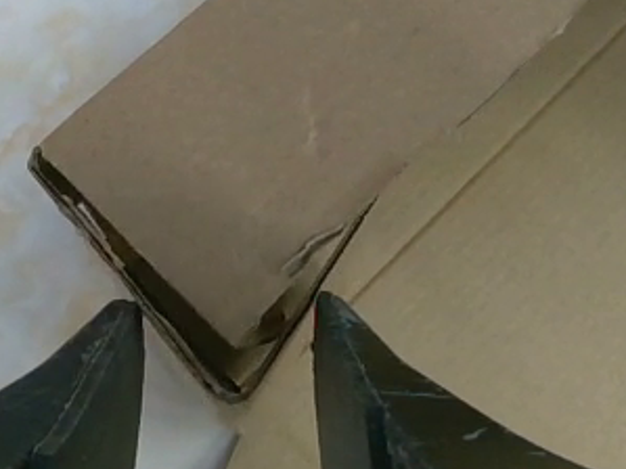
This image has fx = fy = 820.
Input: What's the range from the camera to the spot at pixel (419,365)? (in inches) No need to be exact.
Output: 9 inches
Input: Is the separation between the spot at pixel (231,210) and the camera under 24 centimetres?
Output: Yes
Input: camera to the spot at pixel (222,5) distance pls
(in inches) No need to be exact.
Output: 6 inches
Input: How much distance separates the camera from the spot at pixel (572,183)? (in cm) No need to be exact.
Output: 26 centimetres
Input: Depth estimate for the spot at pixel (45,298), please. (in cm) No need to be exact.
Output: 21 centimetres
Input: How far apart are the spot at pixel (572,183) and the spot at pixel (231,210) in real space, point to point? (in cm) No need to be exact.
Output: 16 centimetres
